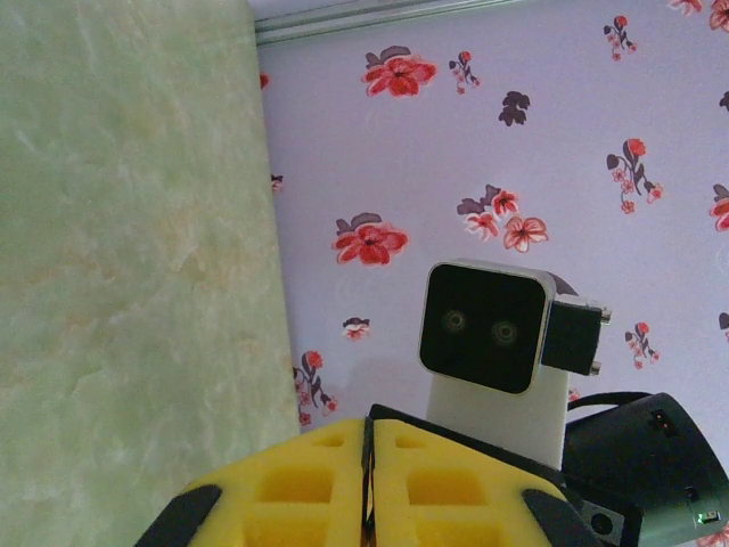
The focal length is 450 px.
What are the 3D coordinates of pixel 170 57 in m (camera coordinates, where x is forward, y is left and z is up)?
(0.391, 0.171, 0.190)

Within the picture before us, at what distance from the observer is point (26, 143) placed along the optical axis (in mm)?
223

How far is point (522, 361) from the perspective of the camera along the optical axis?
0.498ft

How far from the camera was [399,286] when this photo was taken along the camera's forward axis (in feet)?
2.325

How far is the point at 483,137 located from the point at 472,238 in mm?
162

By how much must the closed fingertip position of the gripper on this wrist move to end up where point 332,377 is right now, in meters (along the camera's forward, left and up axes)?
(0.615, 0.053, -0.136)

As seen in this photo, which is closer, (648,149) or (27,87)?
(27,87)

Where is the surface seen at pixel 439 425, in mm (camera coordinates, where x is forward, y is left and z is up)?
(165, -28, -56)

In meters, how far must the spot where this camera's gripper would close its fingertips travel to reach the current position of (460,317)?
0.073

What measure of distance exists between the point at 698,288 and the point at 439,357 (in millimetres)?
702

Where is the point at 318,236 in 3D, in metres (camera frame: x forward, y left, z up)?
(0.721, 0.074, 0.059)

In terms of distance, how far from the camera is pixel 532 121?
2.303 ft

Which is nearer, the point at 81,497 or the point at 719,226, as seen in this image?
the point at 81,497

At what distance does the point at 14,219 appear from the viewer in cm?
20.9

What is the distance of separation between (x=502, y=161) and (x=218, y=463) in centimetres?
58.1

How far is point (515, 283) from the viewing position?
5.94 inches

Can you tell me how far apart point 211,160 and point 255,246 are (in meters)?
0.138

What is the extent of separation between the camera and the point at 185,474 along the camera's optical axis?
1.076 ft

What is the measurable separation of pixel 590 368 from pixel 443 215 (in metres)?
0.573

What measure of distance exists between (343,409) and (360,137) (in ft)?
1.430

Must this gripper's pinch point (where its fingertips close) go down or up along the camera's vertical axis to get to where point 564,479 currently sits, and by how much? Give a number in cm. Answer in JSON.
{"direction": "down", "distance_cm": 4.1}

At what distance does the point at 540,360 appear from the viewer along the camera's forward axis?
152mm

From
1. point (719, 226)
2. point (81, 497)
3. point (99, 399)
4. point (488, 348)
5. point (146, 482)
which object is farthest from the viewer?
point (719, 226)

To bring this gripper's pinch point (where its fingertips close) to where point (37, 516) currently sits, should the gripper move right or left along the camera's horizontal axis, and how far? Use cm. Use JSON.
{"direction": "left", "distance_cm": 14.9}

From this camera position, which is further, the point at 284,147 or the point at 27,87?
the point at 284,147

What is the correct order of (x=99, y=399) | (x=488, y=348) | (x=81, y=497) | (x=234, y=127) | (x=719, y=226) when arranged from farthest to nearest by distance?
(x=719, y=226) > (x=234, y=127) > (x=99, y=399) > (x=81, y=497) > (x=488, y=348)

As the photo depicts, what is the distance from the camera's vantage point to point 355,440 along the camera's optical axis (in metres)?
0.077
